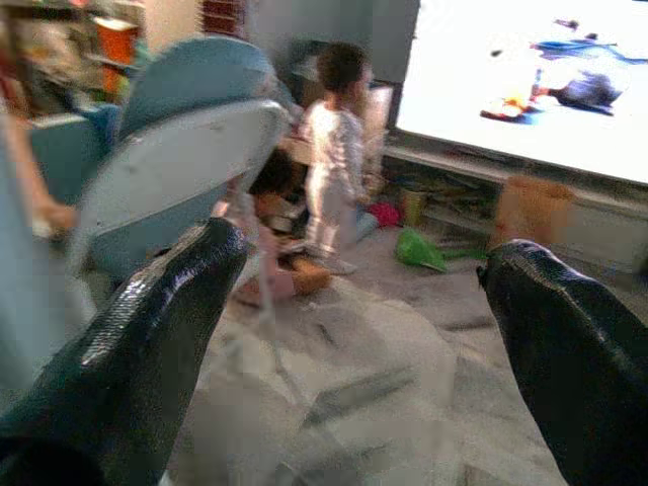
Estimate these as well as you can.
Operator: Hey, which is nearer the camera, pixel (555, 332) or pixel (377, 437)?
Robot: Of pixel (555, 332) and pixel (377, 437), the camera is closer to pixel (555, 332).
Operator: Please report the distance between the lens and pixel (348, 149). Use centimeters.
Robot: Pixel (348, 149) has a depth from the camera of 139 cm.
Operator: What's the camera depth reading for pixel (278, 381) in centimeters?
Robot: Pixel (278, 381) sits 110 cm from the camera.
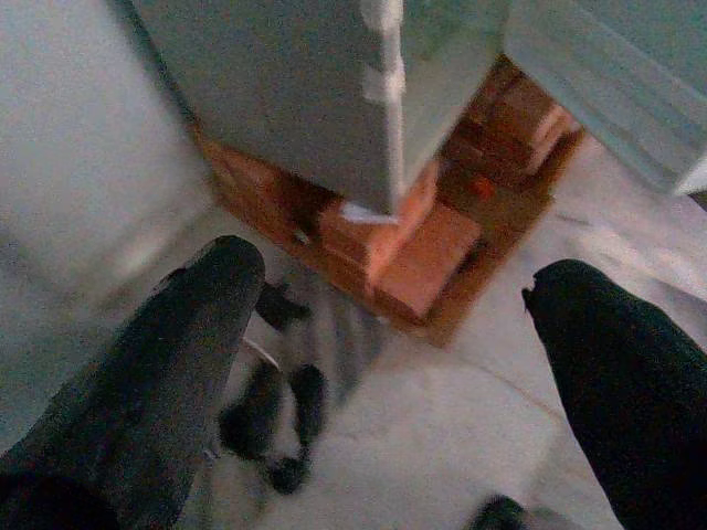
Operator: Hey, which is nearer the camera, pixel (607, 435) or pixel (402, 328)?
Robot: Of pixel (607, 435) and pixel (402, 328), the camera is closer to pixel (607, 435).
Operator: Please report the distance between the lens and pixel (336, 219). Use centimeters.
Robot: Pixel (336, 219) has a depth from the camera of 68 cm.
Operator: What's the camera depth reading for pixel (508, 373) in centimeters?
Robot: Pixel (508, 373) sits 75 cm from the camera.
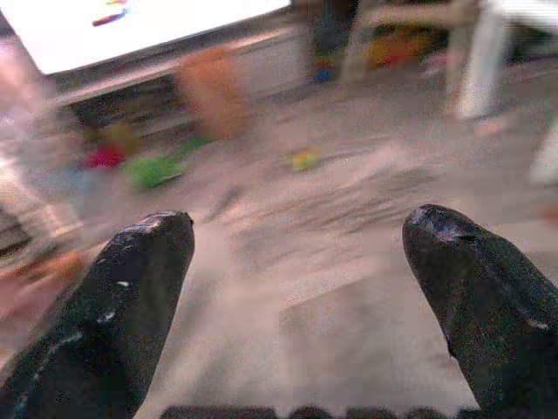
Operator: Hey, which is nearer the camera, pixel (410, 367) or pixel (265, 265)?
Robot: Of pixel (410, 367) and pixel (265, 265), the camera is closer to pixel (410, 367).
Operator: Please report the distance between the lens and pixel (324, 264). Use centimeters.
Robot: Pixel (324, 264) has a depth from the camera of 102 cm.
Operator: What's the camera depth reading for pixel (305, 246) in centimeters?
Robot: Pixel (305, 246) sits 108 cm from the camera.
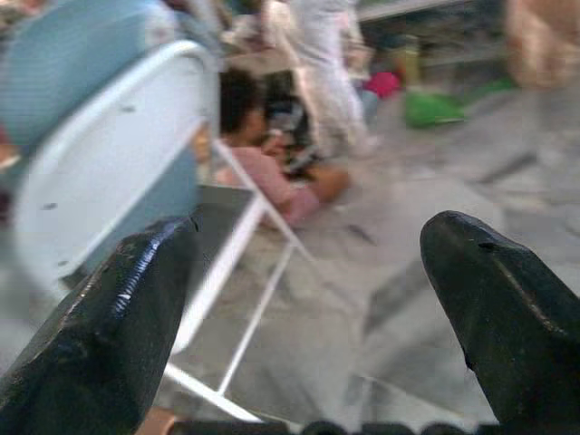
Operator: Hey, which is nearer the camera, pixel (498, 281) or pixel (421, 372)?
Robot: Of pixel (498, 281) and pixel (421, 372), the camera is closer to pixel (498, 281).
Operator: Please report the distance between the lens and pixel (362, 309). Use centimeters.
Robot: Pixel (362, 309) has a depth from the camera of 96 cm.
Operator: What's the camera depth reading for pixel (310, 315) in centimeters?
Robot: Pixel (310, 315) sits 99 cm from the camera.
